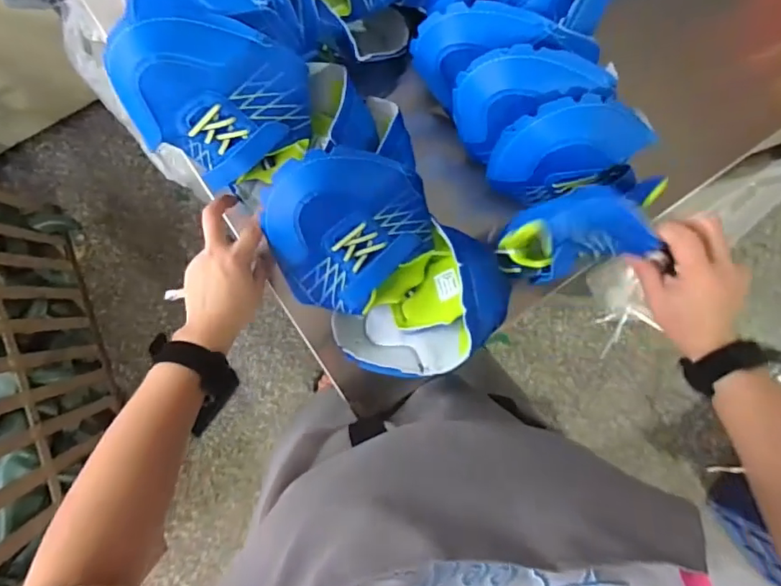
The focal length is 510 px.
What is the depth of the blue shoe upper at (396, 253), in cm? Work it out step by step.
Edges: (283, 164), (470, 356)
Real size ≈ 26.6 cm
Apparent size = √((470 - 283)² + (356 - 164)²) = 268 px
Distance = focal length × real size / apparent size = 510 × 26.6 / 268 = 50.6 cm
